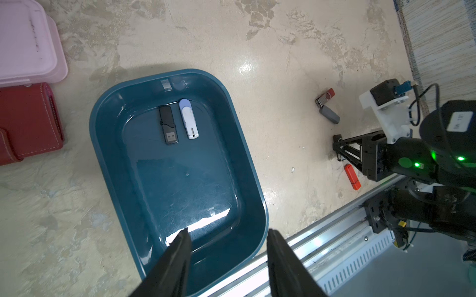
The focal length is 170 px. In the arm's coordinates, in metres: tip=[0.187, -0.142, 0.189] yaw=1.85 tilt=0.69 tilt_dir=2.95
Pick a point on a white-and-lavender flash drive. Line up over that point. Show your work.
White-and-lavender flash drive: pixel (189, 119)
Spot straight below the gripper: (191, 194)
Offset right in the picture ≈ -0.009 m
Offset up in the picture ≈ 0.108 m
Picture right, in the arm's axes = (cos(yaw), sin(yaw)) = (cos(1.85), sin(1.85)) = (-0.276, 0.961)
Picture up, in the arm's axes = (-sin(yaw), cos(yaw)) = (-0.961, -0.276)
Move = offset right × picture right + offset up × picture up = -0.009 × (-0.276, 0.961) + 0.108 × (-0.961, -0.276) = (-0.101, -0.038) m
Target = tip + move = (0.187, -0.142) + (-0.101, -0.038) = (0.086, -0.180) m
Length of the move = √((-0.101)² + (-0.038)²) = 0.108 m
Lined up before the move (within 0.02 m)? 0.108 ≥ 0.02, so no
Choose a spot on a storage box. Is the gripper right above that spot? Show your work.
Storage box: pixel (180, 184)
Spot straight below the gripper: (191, 194)
Offset right in the picture ≈ -0.018 m
Offset up in the picture ≈ 0.014 m
Picture right, in the arm's axes = (cos(yaw), sin(yaw)) = (cos(1.85), sin(1.85)) = (-0.276, 0.961)
Picture up, in the arm's axes = (-sin(yaw), cos(yaw)) = (-0.961, -0.276)
Move = offset right × picture right + offset up × picture up = -0.018 × (-0.276, 0.961) + 0.014 × (-0.961, -0.276) = (-0.008, -0.021) m
Target = tip + move = (0.187, -0.142) + (-0.008, -0.021) = (0.179, -0.163) m
Length of the move = √((-0.008)² + (-0.021)²) = 0.022 m
Lined up (within 0.02 m)? 0.022 ≥ 0.02, so no
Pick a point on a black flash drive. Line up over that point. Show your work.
Black flash drive: pixel (169, 124)
Spot straight below the gripper: (191, 194)
Offset right in the picture ≈ -0.037 m
Offset up in the picture ≈ 0.098 m
Picture right, in the arm's axes = (cos(yaw), sin(yaw)) = (cos(1.85), sin(1.85)) = (-0.276, 0.961)
Picture up, in the arm's axes = (-sin(yaw), cos(yaw)) = (-0.961, -0.276)
Move = offset right × picture right + offset up × picture up = -0.037 × (-0.276, 0.961) + 0.098 × (-0.961, -0.276) = (-0.084, -0.063) m
Target = tip + move = (0.187, -0.142) + (-0.084, -0.063) = (0.103, -0.205) m
Length of the move = √((-0.084)² + (-0.063)²) = 0.105 m
Lined up before the move (within 0.02 m)? 0.105 ≥ 0.02, so no
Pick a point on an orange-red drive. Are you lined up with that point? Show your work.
Orange-red drive: pixel (352, 177)
Spot straight below the gripper: (191, 194)
Offset right in the picture ≈ 0.355 m
Offset up in the picture ≈ 0.019 m
Picture right, in the arm's axes = (cos(yaw), sin(yaw)) = (cos(1.85), sin(1.85)) = (-0.276, 0.961)
Picture up, in the arm's axes = (-sin(yaw), cos(yaw)) = (-0.961, -0.276)
Move = offset right × picture right + offset up × picture up = 0.355 × (-0.276, 0.961) + 0.019 × (-0.961, -0.276) = (-0.116, 0.336) m
Target = tip + move = (0.187, -0.142) + (-0.116, 0.336) = (0.071, 0.194) m
Length of the move = √((-0.116)² + 0.336²) = 0.355 m
Lined up (within 0.02 m)? 0.355 ≥ 0.02, so no
